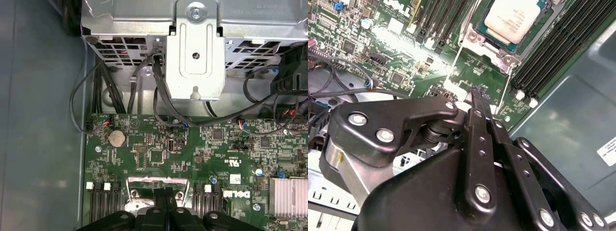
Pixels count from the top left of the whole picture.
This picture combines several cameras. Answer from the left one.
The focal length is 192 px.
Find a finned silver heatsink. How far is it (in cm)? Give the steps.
Position in the image: (288, 195)
Endpoints: (288, 178), (288, 217)
Size in pixels = 217 - 178 = 39 px
True size ≈ 4.4 cm
Depth = focal length * true size / size in pixels = 192 * 4.4 / 39 = 21.7 cm
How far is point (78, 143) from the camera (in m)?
0.222
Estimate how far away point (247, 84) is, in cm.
25.0
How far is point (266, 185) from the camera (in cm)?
22.9
